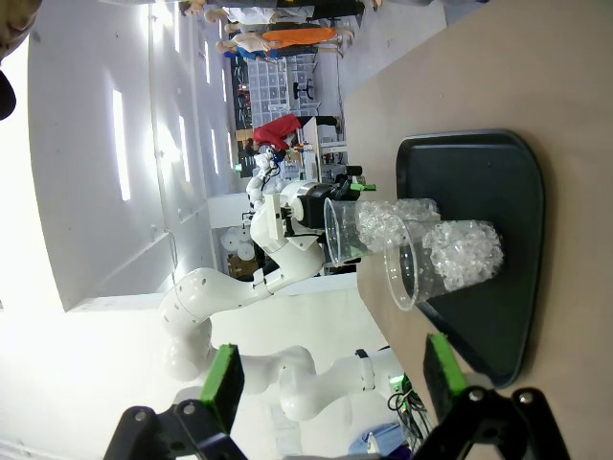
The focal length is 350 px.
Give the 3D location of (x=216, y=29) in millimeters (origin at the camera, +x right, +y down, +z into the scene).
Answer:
(-1935, -4564, 6236)

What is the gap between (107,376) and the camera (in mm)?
1943

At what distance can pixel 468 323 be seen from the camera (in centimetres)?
39.0

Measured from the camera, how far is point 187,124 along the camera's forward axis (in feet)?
15.571

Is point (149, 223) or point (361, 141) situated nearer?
point (361, 141)

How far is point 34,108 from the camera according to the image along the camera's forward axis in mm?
1603

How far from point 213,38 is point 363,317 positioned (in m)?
6.498

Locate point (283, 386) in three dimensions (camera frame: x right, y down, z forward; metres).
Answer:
(-0.060, 0.381, 0.843)

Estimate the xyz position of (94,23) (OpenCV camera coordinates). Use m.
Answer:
(-1.884, -1.931, 2.177)

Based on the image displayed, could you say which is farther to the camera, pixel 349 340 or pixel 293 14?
pixel 293 14

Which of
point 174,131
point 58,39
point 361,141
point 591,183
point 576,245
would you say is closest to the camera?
point 591,183

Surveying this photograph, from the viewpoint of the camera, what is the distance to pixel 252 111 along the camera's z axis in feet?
21.926

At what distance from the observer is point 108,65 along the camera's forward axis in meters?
2.543

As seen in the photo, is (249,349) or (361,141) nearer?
(361,141)

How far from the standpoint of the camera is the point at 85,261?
222.1 cm

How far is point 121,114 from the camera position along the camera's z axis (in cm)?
280.2

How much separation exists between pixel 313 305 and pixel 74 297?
5.522 ft

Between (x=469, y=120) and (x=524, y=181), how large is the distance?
112 mm

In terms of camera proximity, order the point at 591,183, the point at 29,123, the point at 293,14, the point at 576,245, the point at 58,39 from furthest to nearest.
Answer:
the point at 293,14 > the point at 58,39 > the point at 29,123 > the point at 576,245 > the point at 591,183

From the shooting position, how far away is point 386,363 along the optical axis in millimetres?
879

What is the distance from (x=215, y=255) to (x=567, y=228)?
6048 millimetres

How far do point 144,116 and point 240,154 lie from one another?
3.668m

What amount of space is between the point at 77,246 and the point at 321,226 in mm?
2299
